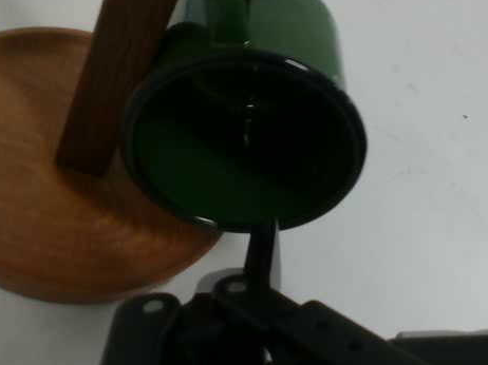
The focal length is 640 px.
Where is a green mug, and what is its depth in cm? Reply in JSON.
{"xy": [243, 130], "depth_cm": 29.4}
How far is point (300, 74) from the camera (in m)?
0.21
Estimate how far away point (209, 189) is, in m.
0.27
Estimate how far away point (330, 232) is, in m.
0.36
